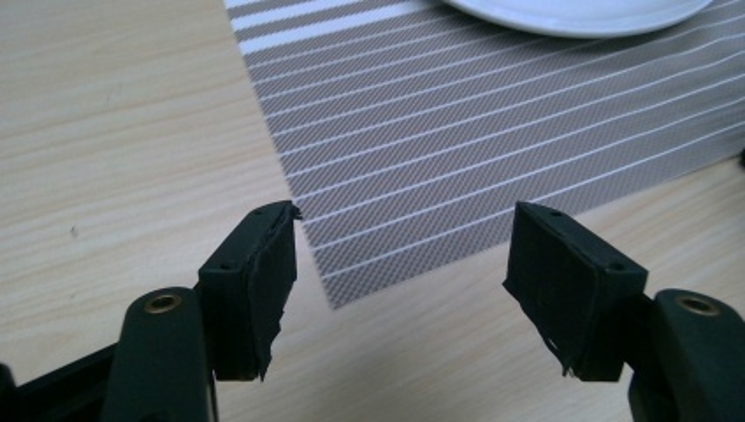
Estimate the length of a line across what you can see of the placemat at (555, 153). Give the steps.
True span ≈ 20.9 cm
Edges: (278, 153), (733, 153)
Span in pixels = 733 - 278 = 455 px
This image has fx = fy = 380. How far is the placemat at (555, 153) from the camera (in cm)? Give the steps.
Distance from the camera = focal length * true span / span in pixels = 380 * 20.9 / 455 = 17.5 cm
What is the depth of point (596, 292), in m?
0.07
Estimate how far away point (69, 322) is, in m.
0.14
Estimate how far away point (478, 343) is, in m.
0.14
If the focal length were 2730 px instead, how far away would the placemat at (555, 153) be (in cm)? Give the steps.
Distance from the camera = focal length * true span / span in pixels = 2730 * 20.9 / 455 = 125.4 cm
